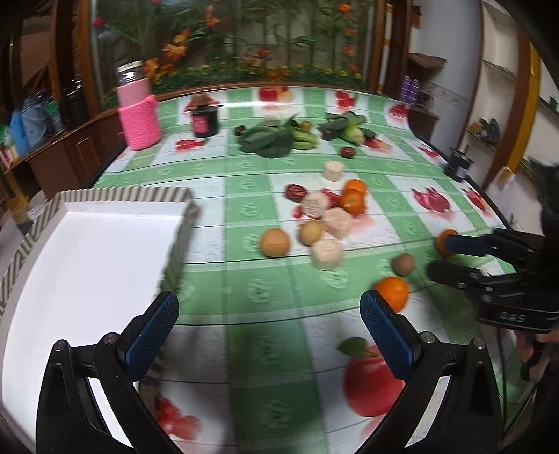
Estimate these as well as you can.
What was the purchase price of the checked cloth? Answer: The price of the cloth cannot be determined from the photo.
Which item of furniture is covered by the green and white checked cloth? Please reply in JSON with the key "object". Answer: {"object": "table"}
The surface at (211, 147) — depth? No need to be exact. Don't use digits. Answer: thirty-five centimetres
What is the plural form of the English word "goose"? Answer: The plural form of "goose" is "geese".
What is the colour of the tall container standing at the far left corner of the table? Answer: The container is pink.
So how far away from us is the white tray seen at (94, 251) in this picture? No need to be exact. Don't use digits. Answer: eighteen centimetres
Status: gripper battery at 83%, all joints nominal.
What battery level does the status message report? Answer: 83%
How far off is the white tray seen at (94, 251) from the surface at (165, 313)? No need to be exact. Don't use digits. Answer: sixteen centimetres
